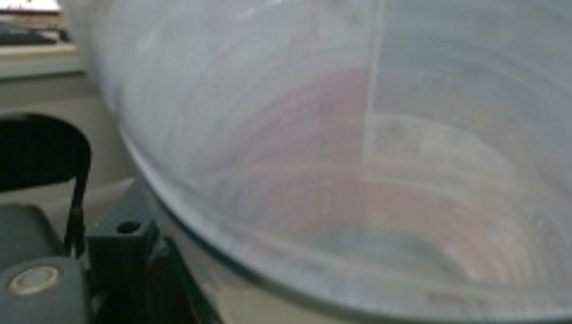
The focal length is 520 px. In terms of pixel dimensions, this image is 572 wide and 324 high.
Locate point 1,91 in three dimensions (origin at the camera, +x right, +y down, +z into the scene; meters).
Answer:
(-0.801, -0.201, 1.524)

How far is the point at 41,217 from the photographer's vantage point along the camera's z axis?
4.180 ft

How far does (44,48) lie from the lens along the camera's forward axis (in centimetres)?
159.4

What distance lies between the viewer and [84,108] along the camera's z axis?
1.759 metres

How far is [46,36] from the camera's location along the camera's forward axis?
1.727 m

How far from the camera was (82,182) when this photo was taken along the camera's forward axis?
1.075m

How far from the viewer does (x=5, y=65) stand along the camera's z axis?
150.0cm

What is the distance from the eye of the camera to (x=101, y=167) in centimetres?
189.2

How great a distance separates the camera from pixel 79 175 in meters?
1.060

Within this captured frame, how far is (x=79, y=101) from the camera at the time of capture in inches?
68.30
